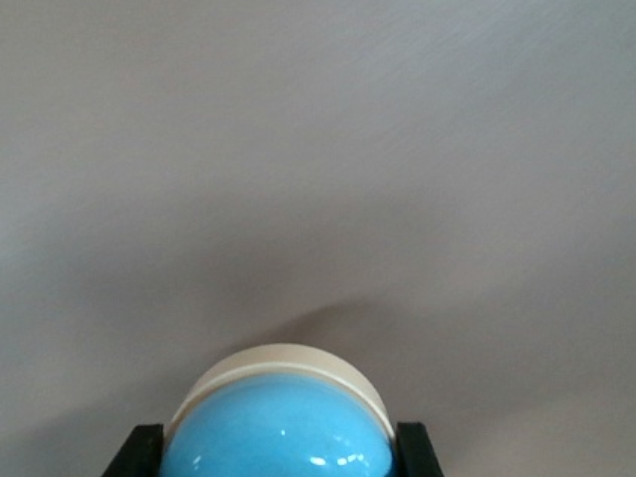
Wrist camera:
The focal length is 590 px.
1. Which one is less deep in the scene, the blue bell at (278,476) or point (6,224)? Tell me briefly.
The blue bell at (278,476) is closer.
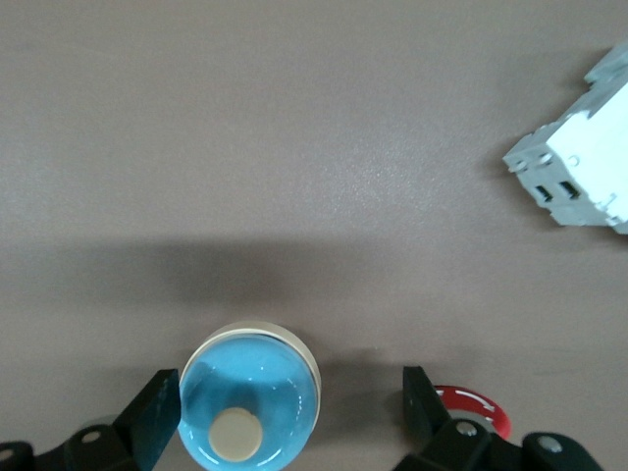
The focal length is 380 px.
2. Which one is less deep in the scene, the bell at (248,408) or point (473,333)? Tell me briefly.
The bell at (248,408) is closer.
